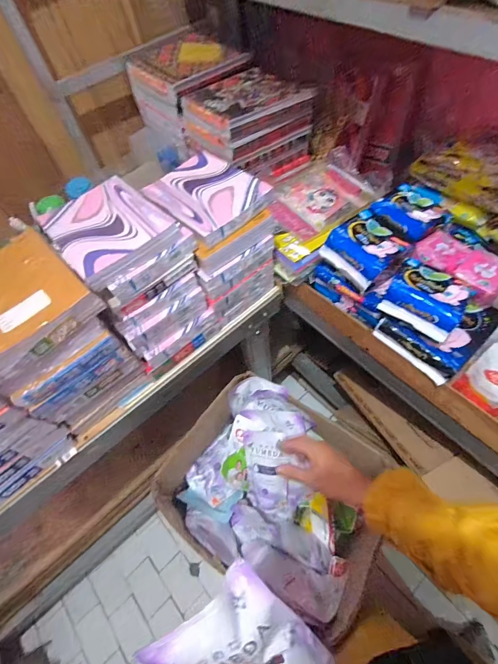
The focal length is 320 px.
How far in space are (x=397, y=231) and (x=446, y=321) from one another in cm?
21.4

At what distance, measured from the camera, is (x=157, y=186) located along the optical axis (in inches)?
24.84

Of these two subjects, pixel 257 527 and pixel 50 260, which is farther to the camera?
pixel 257 527

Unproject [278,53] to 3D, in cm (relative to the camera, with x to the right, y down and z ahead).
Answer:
(6.9, -65.7, 75.6)

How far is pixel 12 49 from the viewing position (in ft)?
2.266

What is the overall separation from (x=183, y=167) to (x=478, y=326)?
25.47 inches

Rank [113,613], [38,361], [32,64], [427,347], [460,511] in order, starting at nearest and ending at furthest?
[460,511] → [38,361] → [427,347] → [32,64] → [113,613]

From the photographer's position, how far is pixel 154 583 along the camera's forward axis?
1.110 meters

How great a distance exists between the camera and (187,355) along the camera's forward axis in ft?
2.168

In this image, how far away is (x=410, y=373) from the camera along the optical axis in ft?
1.981

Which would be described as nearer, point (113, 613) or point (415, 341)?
point (415, 341)

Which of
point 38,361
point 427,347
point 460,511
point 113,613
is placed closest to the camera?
point 460,511

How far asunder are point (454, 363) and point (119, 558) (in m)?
1.251

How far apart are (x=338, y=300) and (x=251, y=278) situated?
0.194 meters

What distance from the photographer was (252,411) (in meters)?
0.668

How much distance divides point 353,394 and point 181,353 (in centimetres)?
51.4

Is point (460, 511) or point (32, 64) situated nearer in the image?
point (460, 511)

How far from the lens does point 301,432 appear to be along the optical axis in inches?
23.39

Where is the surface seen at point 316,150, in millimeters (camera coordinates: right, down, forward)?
(172, -461, 814)

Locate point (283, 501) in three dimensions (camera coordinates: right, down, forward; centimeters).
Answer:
(6.6, 32.9, 62.0)

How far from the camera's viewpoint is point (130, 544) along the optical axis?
1.146m

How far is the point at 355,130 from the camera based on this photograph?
801 mm

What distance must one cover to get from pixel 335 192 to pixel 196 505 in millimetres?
767
